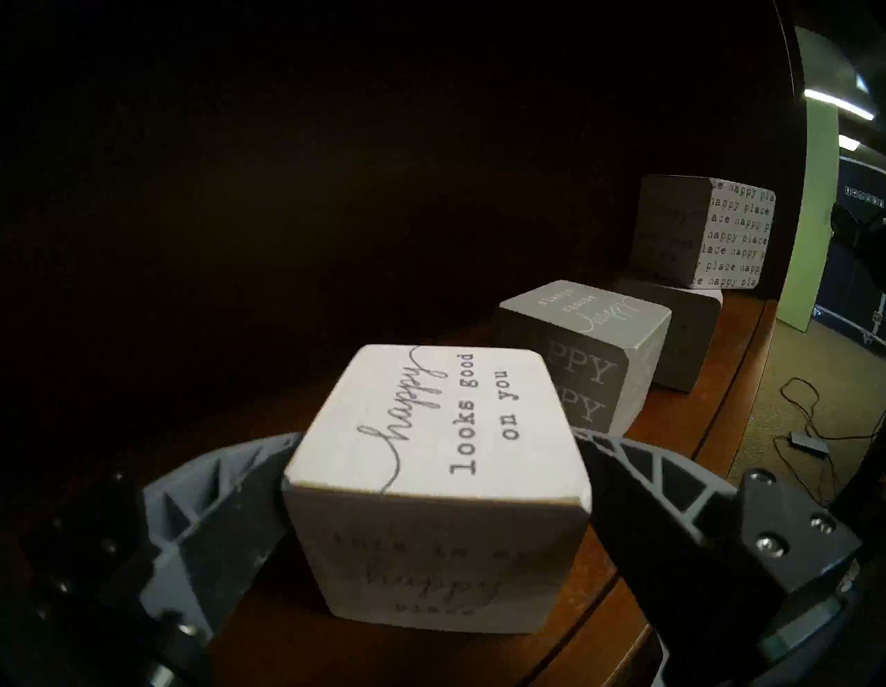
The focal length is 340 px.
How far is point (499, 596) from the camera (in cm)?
9.1
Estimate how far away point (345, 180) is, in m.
0.273
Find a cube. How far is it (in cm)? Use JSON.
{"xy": [438, 487], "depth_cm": 7.4}
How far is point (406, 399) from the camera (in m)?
0.103
